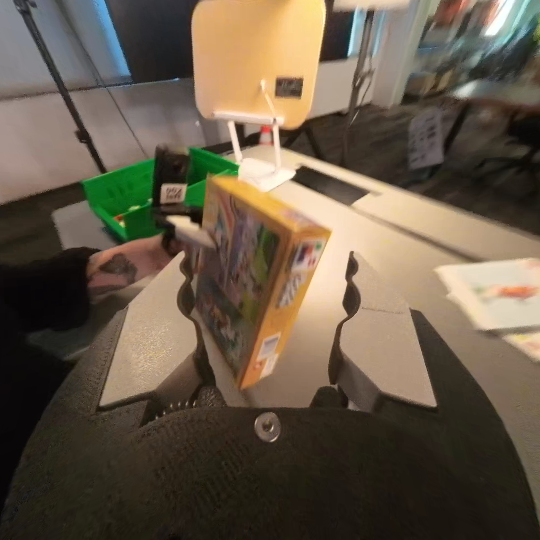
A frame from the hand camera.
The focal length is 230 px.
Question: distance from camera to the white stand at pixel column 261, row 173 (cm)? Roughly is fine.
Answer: 72 cm

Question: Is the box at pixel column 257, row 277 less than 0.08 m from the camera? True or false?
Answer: False

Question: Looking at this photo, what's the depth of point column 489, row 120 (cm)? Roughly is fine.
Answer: 357 cm

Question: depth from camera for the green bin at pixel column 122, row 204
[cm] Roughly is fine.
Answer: 57 cm

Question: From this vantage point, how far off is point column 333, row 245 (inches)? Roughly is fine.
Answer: 19 in

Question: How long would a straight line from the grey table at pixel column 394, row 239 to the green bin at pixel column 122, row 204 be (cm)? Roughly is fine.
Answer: 65 cm

